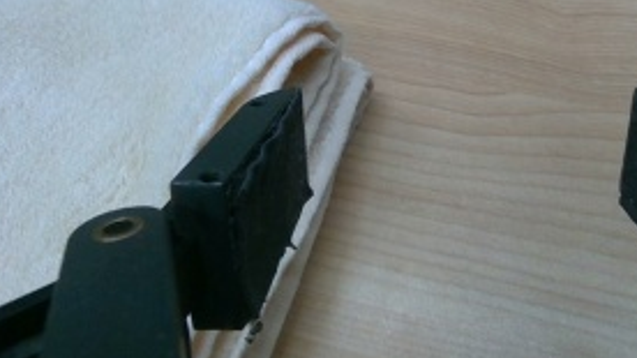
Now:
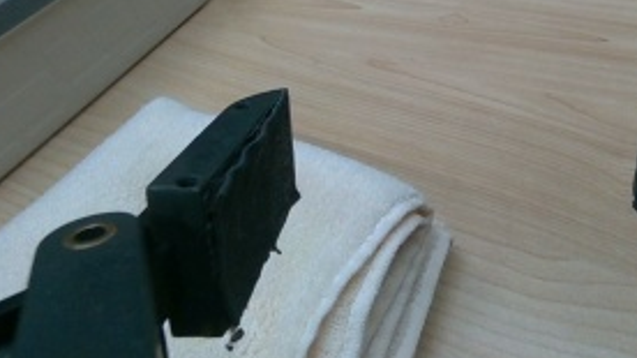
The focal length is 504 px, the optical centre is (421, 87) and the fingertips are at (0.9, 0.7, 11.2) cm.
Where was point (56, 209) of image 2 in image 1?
out of view
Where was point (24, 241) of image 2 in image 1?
out of view
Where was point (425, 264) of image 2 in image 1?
[337, 99]
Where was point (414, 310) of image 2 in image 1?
[325, 148]
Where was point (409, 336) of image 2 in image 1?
[320, 174]
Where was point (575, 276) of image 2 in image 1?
[512, 108]
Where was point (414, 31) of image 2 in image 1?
out of view
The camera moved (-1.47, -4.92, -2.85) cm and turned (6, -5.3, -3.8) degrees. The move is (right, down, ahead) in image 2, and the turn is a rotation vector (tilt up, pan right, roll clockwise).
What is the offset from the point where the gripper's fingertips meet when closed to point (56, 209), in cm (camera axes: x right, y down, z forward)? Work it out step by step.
Same point in image 1: out of view, so can't triangulate
Depth ~ 19.8 cm
Right of the camera ~ -14.5 cm
Down from the camera ~ 4.8 cm
From the fingertips = (right, down, depth) - fingertips = (-14.5, 4.8, 19.8) - (0.9, 0.7, 11.2) = (-15.4, 4.1, 8.6) cm
Is that point where the fingertips would close? no
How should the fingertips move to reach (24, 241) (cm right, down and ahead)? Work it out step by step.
Same point in image 1: out of view, so can't triangulate
Depth ~ 18.9 cm
Right of the camera ~ -15.1 cm
Down from the camera ~ 5.9 cm
From the fingertips = (right, down, depth) - fingertips = (-15.1, 5.9, 18.9) - (0.9, 0.7, 11.2) = (-16.0, 5.2, 7.7) cm
Is that point where the fingertips would close? no
